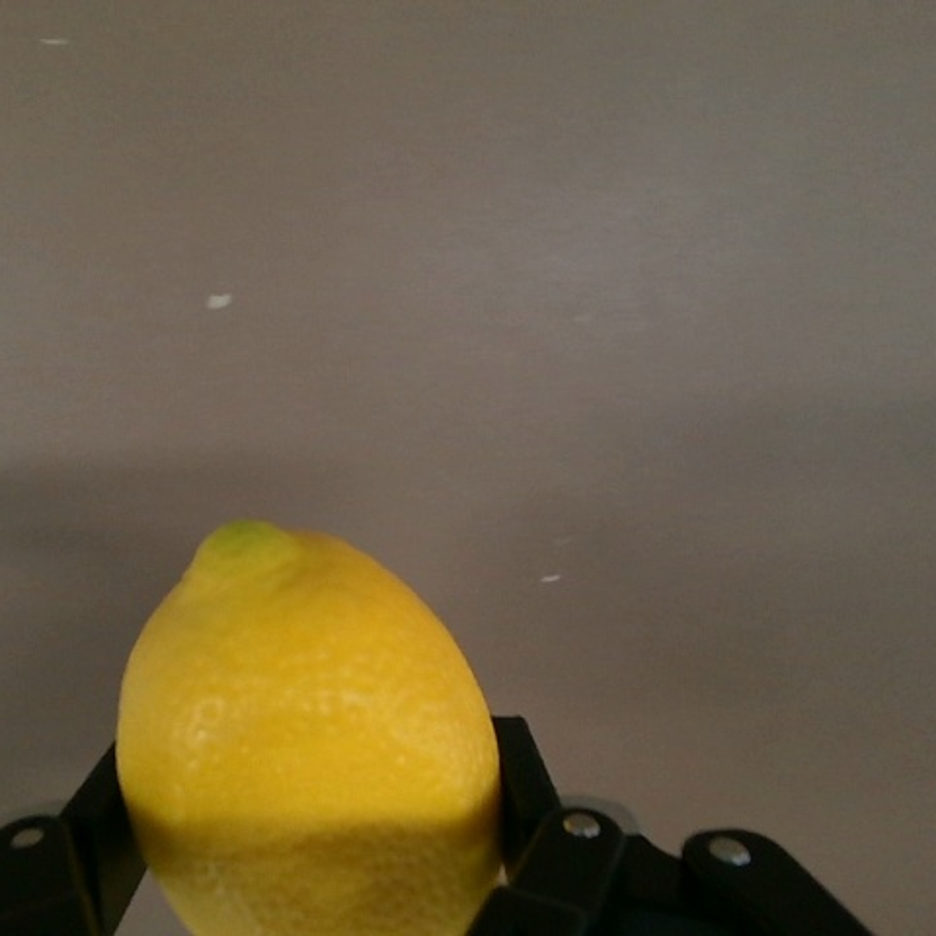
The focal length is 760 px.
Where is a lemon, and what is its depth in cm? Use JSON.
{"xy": [309, 751], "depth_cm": 11.2}
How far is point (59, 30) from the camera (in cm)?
25.3
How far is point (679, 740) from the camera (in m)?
0.297
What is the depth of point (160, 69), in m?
0.256
